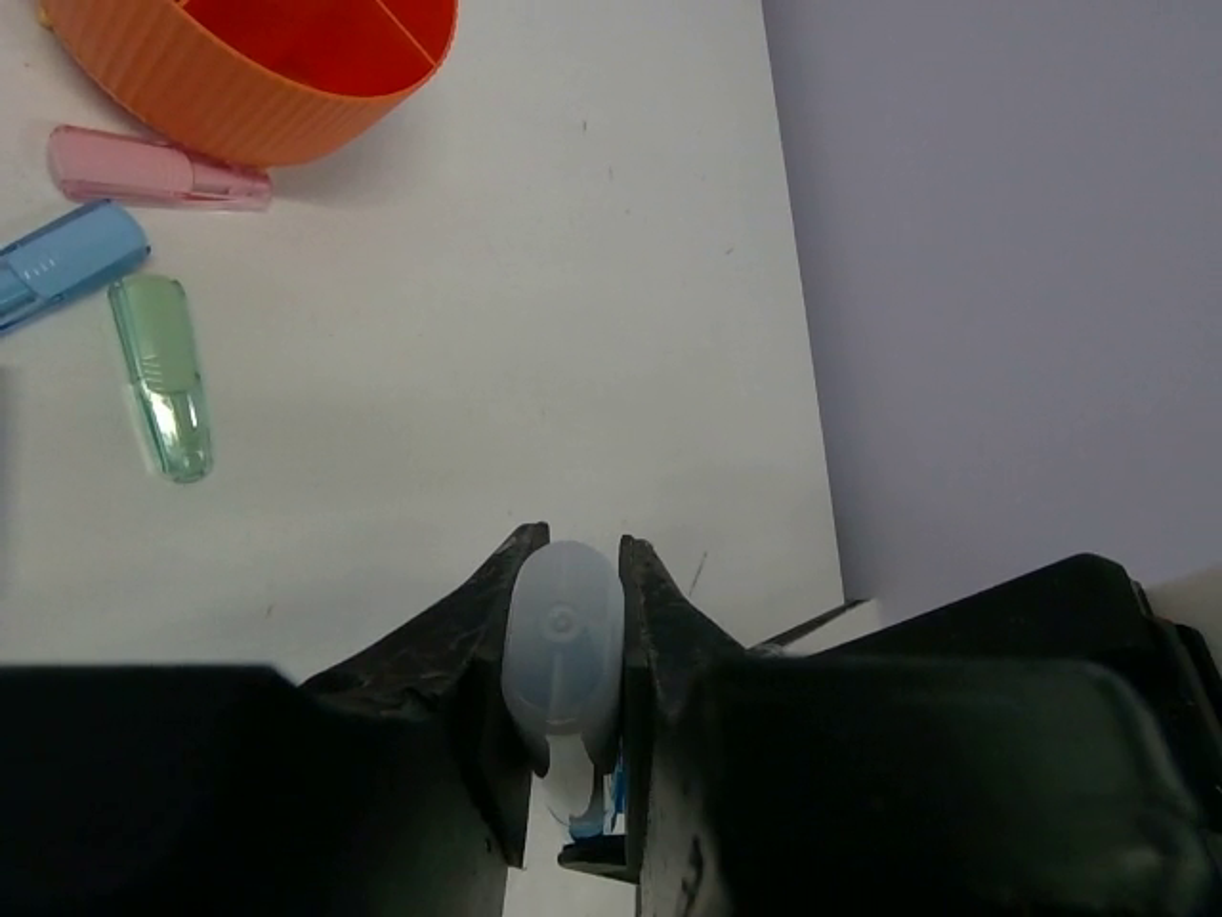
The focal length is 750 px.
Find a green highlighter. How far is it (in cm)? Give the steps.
Position in the image: (146, 300)
Edges: (142, 275), (193, 480)
Size in the image = √((193 - 142)² + (480 - 275)²) = 211 px
Physical size ≈ 8.6 cm
Distance = focal length · physical size / size in the image = 750 · 8.6 / 211 = 30.6 cm
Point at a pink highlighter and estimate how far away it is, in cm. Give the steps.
Position in the image: (96, 163)
Edges: (154, 204), (164, 143)
Size in the image = √((164 - 154)² + (204 - 143)²) = 62 px
Physical size ≈ 2.6 cm
Distance = focal length · physical size / size in the image = 750 · 2.6 / 62 = 31.5 cm
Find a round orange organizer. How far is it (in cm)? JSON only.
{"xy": [249, 81], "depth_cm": 27.0}
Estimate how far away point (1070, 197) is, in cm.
62.1
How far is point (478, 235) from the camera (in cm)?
44.8
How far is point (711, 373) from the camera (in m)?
0.611
